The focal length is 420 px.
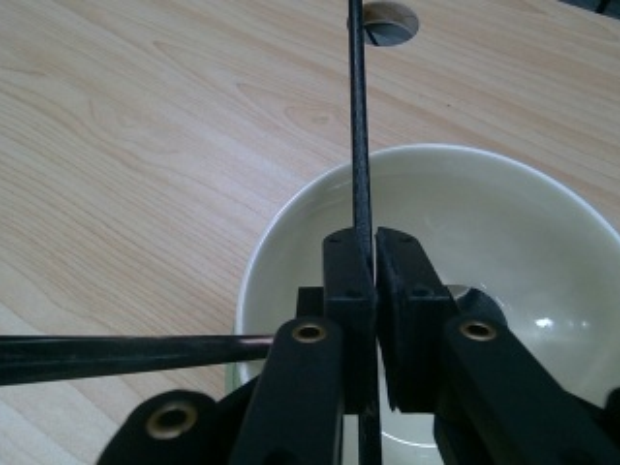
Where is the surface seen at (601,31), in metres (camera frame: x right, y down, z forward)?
(0.196, -0.135, 0.272)

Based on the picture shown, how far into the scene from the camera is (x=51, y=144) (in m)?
0.254

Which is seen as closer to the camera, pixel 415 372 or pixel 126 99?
pixel 415 372

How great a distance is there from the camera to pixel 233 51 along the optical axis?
284mm

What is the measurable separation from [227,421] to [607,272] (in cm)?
12.4

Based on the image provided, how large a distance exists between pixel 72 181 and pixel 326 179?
0.169m

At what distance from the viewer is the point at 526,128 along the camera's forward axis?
237 millimetres

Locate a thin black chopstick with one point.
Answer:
[357, 107]

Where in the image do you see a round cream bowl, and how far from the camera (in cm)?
(541, 233), 14.4 cm

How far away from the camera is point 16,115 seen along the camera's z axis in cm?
26.7

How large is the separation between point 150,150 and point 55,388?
0.132m

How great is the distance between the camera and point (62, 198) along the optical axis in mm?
234

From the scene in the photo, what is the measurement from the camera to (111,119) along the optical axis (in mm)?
261

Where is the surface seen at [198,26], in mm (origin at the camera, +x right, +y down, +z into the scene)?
(-78, -146, 300)

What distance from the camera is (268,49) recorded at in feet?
0.930

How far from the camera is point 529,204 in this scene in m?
0.142

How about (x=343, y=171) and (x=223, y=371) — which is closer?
(x=343, y=171)

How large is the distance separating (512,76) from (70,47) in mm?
296

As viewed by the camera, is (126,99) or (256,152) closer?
(256,152)
